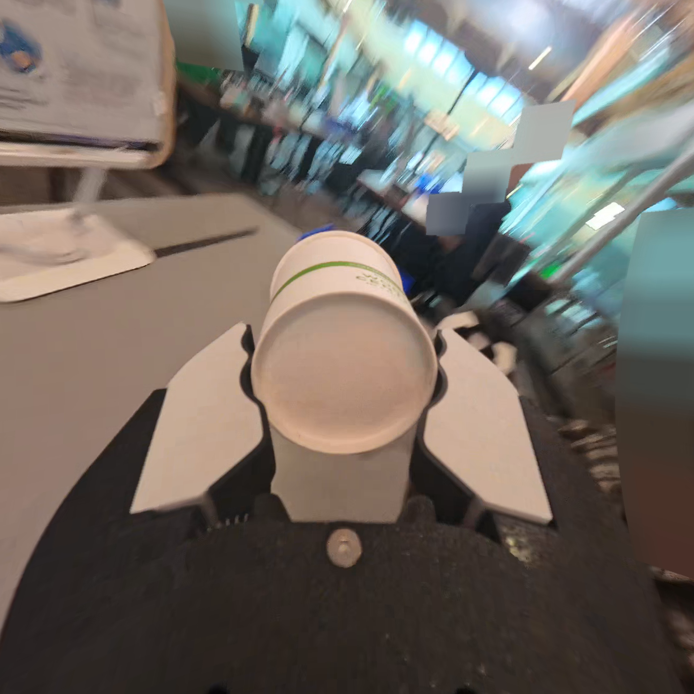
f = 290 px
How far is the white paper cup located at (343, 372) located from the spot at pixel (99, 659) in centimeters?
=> Around 7.7 cm.
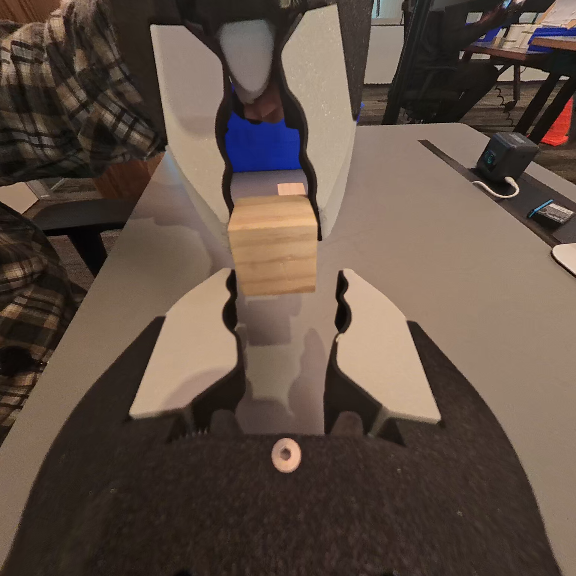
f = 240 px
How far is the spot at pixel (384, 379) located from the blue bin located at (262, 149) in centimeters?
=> Around 46.2 cm.
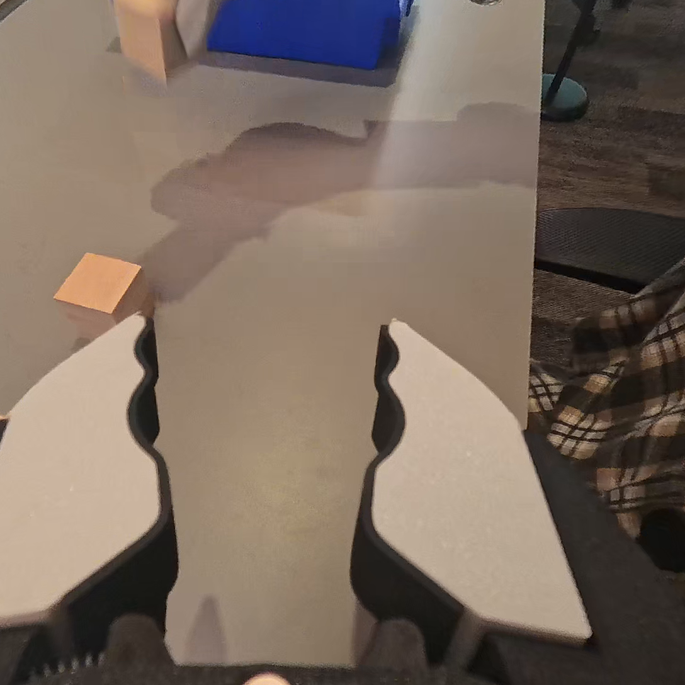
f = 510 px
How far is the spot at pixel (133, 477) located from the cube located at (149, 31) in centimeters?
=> Around 31.0 cm.
